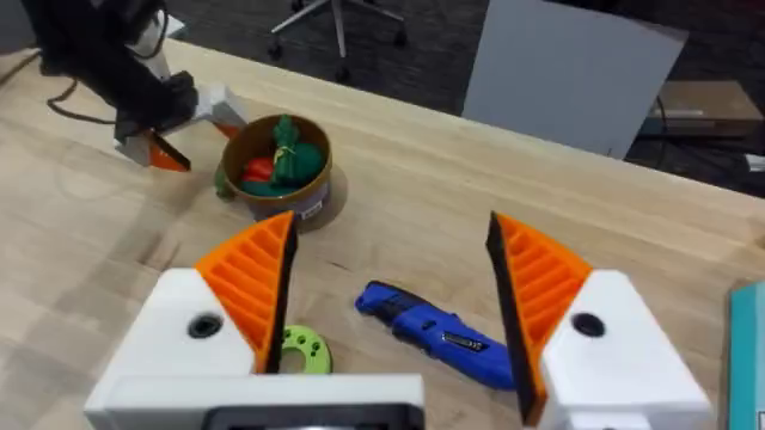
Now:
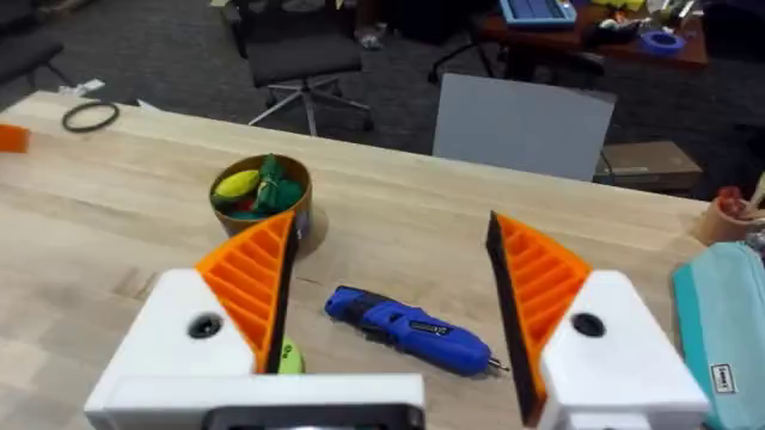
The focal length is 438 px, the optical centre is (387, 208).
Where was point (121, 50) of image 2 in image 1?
out of view
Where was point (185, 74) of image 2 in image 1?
out of view
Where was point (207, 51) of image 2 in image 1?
out of view
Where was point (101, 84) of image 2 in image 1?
out of view
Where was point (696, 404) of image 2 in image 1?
on the gripper
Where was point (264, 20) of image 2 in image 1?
out of view
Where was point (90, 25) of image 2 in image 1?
out of view
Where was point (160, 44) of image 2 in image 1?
out of view
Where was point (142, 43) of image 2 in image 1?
out of view
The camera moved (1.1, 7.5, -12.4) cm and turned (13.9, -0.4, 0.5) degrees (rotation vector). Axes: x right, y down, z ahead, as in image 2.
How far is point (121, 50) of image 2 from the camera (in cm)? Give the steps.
Same point in image 1: out of view, so can't triangulate
Depth ~ 323.1 cm
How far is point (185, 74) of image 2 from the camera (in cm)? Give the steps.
Same point in image 1: out of view, so can't triangulate
Depth ~ 295.9 cm
